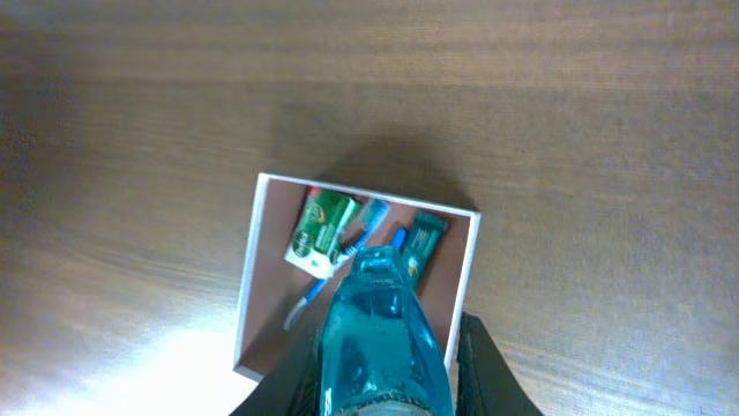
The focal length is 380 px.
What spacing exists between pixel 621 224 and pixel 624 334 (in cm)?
9.5

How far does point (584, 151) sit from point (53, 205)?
28.85 inches

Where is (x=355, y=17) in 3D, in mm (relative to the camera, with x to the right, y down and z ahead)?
(-12, -209, 412)

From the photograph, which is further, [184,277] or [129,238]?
[129,238]

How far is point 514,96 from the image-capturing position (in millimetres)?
355

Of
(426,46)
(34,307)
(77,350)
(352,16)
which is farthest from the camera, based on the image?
(34,307)

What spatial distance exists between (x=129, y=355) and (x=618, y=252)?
61.2 centimetres

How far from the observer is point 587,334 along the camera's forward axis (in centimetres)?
33.1

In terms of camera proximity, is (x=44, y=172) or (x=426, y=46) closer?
(x=426, y=46)

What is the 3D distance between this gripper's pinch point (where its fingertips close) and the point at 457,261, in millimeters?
288

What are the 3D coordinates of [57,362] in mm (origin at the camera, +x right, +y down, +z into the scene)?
(-480, 241, 576)

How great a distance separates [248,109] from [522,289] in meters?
0.37

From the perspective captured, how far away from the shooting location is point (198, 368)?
481 mm

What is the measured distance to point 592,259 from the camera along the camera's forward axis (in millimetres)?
330

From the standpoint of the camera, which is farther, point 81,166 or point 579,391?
point 81,166

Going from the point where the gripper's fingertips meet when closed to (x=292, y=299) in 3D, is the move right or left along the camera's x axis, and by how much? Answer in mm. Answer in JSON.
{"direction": "left", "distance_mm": 84}

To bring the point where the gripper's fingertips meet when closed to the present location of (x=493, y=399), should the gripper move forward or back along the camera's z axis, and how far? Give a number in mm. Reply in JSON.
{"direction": "back", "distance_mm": 35}

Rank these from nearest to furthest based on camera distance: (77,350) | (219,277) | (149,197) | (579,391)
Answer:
(579,391), (219,277), (149,197), (77,350)

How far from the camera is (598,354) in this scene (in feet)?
1.07

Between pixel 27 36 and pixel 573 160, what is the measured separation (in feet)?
2.71

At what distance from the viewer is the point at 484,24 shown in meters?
0.36

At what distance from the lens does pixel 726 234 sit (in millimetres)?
298

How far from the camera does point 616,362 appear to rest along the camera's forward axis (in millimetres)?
323

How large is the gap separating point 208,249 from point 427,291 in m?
0.28

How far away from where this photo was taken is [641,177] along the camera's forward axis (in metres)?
0.32

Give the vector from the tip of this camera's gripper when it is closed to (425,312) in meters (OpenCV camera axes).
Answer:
(0.060, 0.072, 0.284)

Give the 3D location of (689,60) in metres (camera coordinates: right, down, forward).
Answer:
(0.269, -0.121, 0.308)
